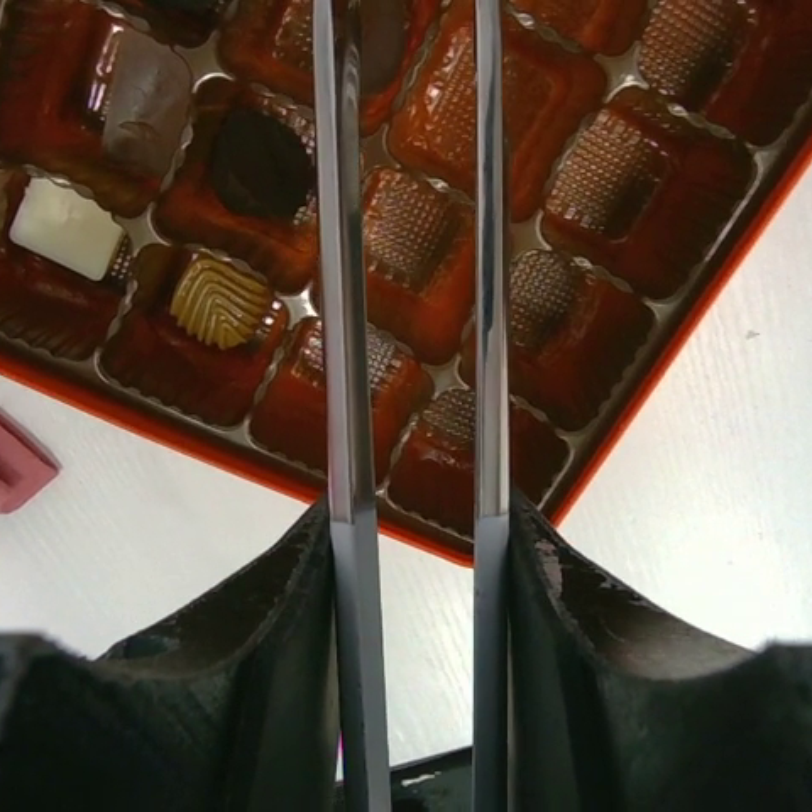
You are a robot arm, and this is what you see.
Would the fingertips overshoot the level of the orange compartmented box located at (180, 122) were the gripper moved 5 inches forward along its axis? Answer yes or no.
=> Yes.
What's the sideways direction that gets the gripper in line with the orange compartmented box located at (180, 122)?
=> Left.
